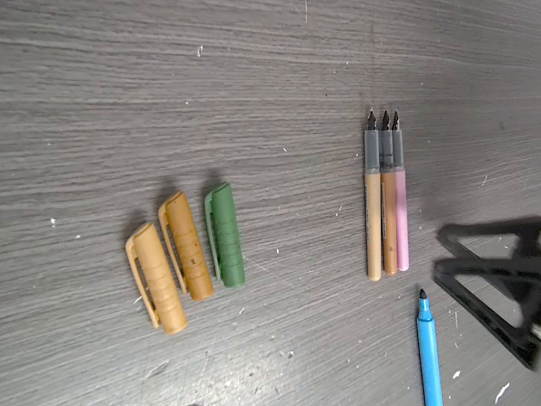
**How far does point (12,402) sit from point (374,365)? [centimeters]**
25.4

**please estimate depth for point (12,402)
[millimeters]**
200

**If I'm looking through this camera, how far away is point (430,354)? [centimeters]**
35.7

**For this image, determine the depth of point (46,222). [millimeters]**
203

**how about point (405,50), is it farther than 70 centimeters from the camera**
No

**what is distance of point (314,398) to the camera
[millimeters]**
301

